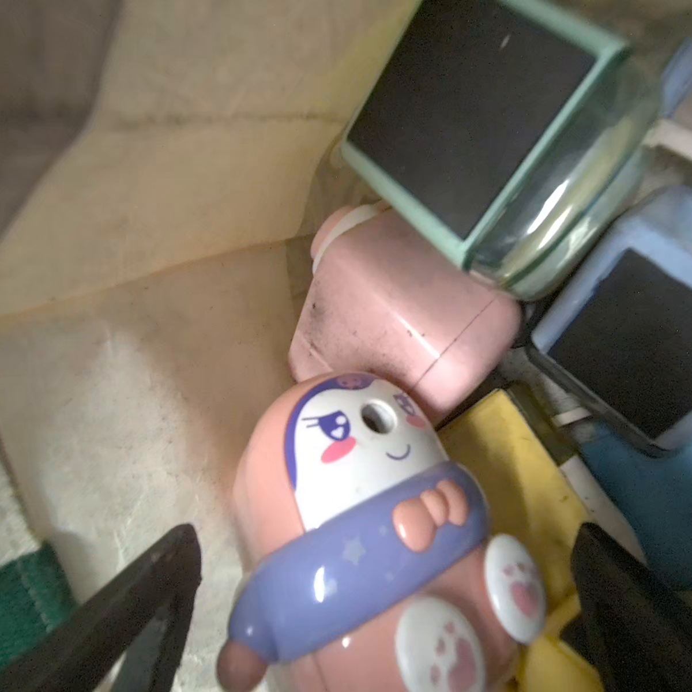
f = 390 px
how far to the pink cartoon sharpener seen at <369, 509> from gripper tips in each direction
(in inches) -> 0.2 in to the left; 0.8 in up; 0.2 in back.
